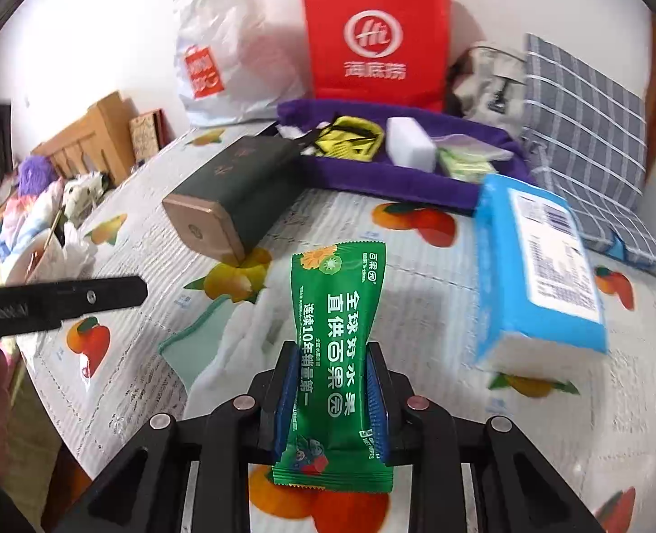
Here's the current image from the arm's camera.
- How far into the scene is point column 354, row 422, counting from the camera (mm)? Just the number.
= 99
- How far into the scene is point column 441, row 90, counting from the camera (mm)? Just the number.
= 355
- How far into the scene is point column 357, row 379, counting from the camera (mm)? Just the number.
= 105
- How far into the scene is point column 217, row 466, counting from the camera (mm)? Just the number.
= 49
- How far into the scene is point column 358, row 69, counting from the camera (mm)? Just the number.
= 372
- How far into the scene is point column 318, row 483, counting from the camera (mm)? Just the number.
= 89
